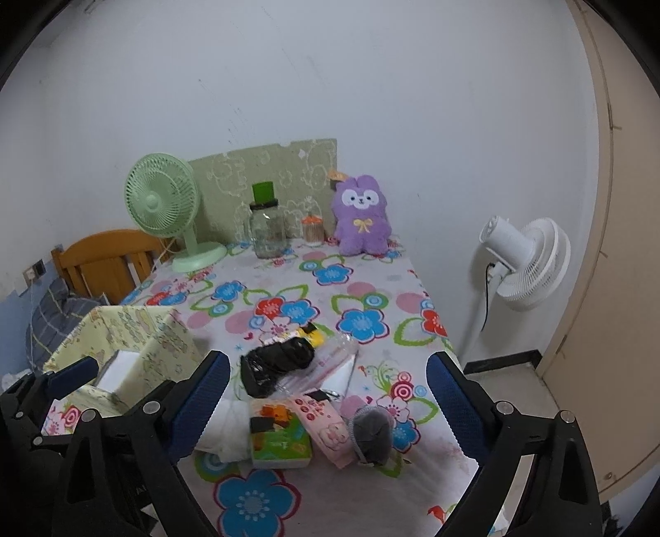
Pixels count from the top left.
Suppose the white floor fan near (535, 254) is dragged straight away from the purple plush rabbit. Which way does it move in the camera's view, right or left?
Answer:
right
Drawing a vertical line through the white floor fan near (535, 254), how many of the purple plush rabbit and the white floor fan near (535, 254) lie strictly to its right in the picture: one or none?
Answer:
none
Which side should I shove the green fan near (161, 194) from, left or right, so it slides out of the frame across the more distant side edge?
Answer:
left
